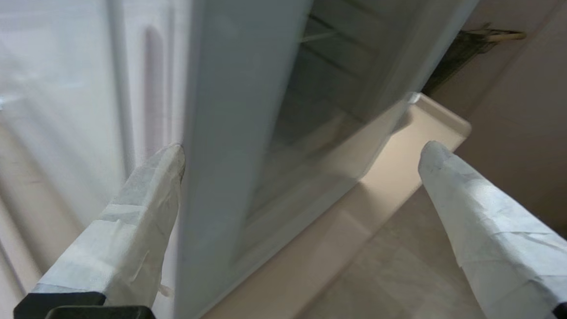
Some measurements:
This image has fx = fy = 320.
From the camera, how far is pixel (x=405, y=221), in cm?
182.2

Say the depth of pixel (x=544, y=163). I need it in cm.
176.7

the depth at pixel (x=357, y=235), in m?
0.464

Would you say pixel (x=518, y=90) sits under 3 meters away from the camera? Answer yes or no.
Yes.

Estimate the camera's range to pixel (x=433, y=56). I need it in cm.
37.0

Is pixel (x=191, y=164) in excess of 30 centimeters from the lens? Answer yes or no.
No.

